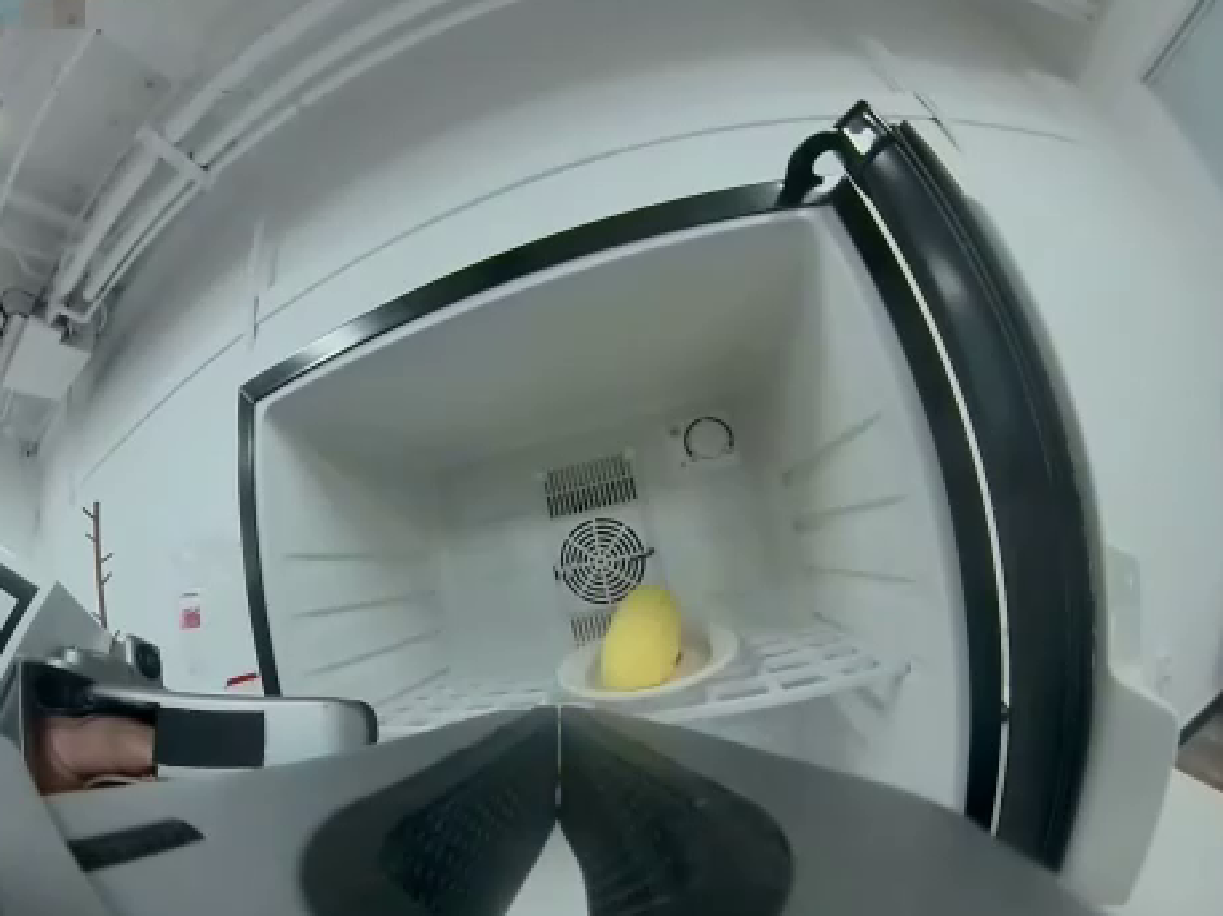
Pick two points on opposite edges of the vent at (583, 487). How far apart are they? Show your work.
True span ≈ 8.6 cm
Opposite edges: (545, 497), (630, 476)
Apparent span = √((630 - 545)² + (497 - 476)²) = 88 px
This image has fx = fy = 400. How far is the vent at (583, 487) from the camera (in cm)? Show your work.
Distance from the camera = focal length · true span / apparent span = 400 · 8.6 / 88 = 39.1 cm
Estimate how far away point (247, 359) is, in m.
1.195
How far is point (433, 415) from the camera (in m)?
0.309
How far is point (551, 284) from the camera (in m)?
0.191
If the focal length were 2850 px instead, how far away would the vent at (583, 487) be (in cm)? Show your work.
Distance from the camera = focal length · true span / apparent span = 2850 · 8.6 / 88 = 278.5 cm
